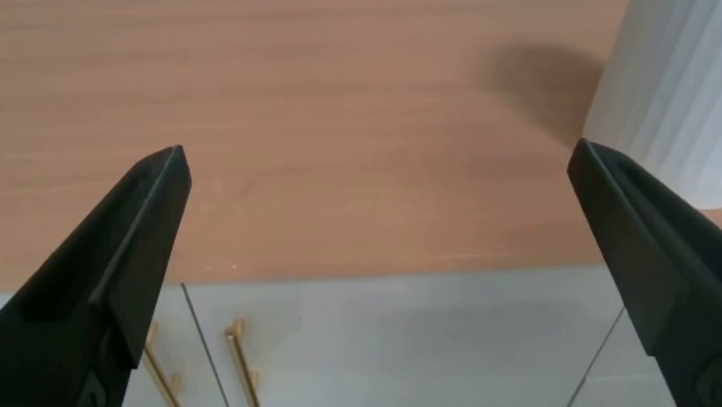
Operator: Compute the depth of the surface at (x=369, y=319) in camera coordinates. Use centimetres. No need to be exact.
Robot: 47 centimetres
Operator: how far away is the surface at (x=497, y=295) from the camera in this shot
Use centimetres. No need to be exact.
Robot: 47 centimetres
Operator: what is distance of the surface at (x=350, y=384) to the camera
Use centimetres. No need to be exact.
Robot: 57 centimetres
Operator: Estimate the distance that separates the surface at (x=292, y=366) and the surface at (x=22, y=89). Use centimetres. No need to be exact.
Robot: 46 centimetres
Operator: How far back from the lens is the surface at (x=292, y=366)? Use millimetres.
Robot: 529 millimetres
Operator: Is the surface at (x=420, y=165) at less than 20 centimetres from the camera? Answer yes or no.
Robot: no
